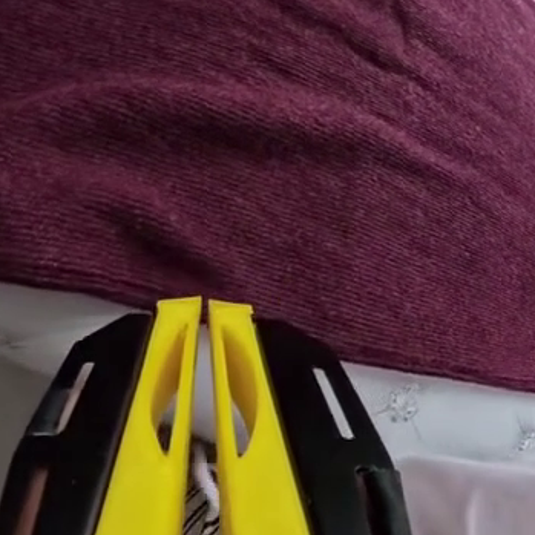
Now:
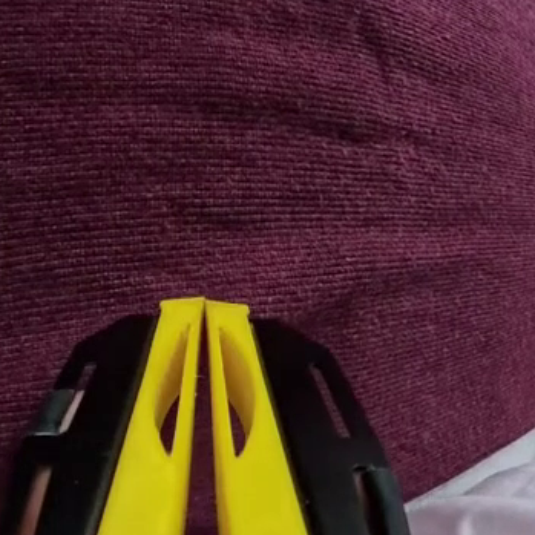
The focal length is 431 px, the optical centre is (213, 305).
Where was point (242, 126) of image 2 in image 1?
[304, 26]
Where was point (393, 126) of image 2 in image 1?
[406, 68]
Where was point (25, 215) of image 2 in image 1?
[162, 16]
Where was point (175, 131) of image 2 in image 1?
[263, 11]
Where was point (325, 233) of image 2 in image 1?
[346, 105]
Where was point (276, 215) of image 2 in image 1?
[314, 79]
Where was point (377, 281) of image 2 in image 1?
[378, 148]
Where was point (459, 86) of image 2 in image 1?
[463, 67]
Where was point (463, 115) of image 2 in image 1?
[464, 87]
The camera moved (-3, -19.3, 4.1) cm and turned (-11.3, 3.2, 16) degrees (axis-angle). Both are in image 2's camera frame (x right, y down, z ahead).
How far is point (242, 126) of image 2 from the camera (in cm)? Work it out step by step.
In image 1: (304, 26)
Lens distortion: too large to triangulate
Estimated depth ≈ 20.6 cm
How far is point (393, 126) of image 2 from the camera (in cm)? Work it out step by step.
In image 1: (406, 68)
Lens distortion: too large to triangulate
Estimated depth ≈ 23.6 cm
